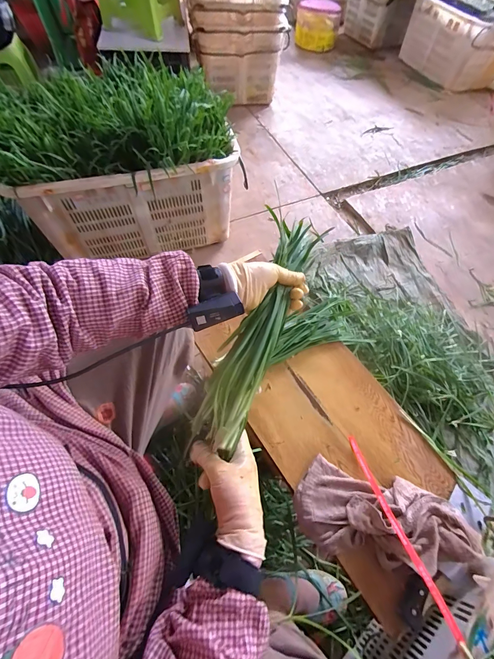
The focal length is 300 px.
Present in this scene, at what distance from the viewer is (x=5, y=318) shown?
0.292 metres

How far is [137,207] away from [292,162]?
0.875 metres

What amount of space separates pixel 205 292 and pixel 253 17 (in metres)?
1.601

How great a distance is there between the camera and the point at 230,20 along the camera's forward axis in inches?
51.87

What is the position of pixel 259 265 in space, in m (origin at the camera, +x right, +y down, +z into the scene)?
(0.019, -0.095, 0.446)

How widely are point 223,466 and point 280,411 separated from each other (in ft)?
0.949

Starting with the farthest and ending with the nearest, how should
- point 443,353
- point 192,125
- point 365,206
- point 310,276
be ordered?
point 365,206, point 310,276, point 443,353, point 192,125

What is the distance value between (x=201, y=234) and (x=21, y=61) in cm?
133.3

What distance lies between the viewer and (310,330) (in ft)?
2.396

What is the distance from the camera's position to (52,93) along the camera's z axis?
0.877m

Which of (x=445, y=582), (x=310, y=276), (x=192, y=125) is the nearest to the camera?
(x=445, y=582)

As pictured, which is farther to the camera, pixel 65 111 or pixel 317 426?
pixel 65 111

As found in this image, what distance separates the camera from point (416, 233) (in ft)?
4.107

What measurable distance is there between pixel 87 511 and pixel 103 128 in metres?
0.930

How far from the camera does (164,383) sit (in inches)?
22.02

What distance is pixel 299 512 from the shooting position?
56.7 centimetres

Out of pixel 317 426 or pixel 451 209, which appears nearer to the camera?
pixel 317 426

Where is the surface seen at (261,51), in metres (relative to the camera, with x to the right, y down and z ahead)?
(0.073, -1.337, 1.454)

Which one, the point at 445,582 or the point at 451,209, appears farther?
the point at 451,209

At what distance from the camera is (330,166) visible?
147.2cm

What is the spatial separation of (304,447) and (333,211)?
106.0cm

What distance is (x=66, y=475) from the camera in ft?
0.987

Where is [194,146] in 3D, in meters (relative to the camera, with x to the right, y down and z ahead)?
(-0.144, -0.516, 0.859)
